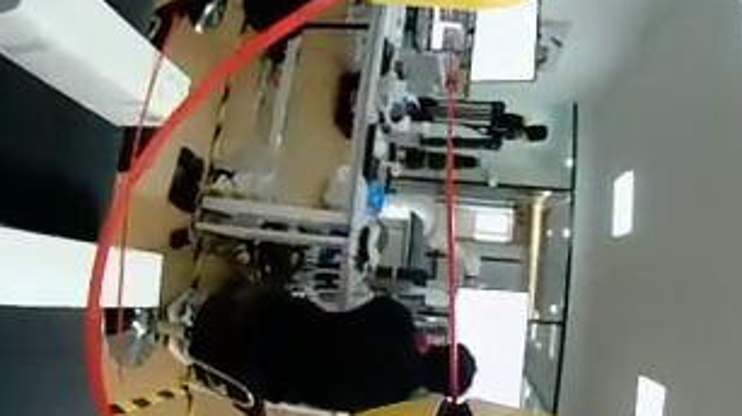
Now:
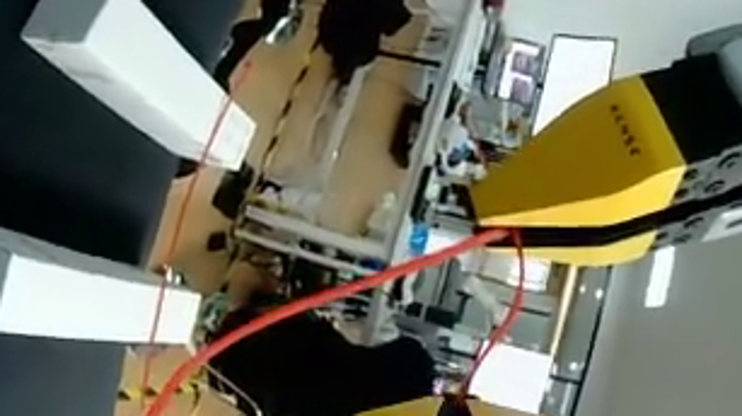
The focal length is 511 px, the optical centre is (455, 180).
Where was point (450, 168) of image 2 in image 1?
[394, 124]
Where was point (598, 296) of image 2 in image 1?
[565, 235]
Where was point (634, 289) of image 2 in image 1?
[599, 219]
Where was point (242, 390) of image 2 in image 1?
[230, 376]
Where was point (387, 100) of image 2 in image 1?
[324, 72]
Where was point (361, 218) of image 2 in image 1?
[317, 193]
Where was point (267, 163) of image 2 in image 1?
[215, 152]
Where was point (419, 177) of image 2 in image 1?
[365, 137]
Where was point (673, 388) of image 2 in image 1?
[654, 309]
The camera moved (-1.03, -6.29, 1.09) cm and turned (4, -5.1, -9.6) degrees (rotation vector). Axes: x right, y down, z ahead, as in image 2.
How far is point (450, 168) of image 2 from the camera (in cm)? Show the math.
In image 1: (394, 124)
Lens distortion: small
Without the rotation = (394, 124) rotated by (-4, 5.1, 9.6) degrees = (447, 154)
Disparity in y = 154 − 168 = -14 px
Pixels from centre = 154 − 180 = -26 px
Depth = (focal length × move down − pixels from centre × move ahead) ÷ disparity = (511 × (-6.29) − (-26) × 1.09) ÷ (-14) = (-3214.19 − (-28.34)) ÷ (-14) = -3185.85 ÷ (-14) = 227.6 cm
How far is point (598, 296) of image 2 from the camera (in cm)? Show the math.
In image 1: (565, 235)
Lens distortion: small
Without the rotation = (565, 235) rotated by (-4, 5.1, 9.6) degrees = (601, 295)
Disparity in x = 601 − 598 = 3 px, too small to triangulate
Depth ≈ 625.3 cm
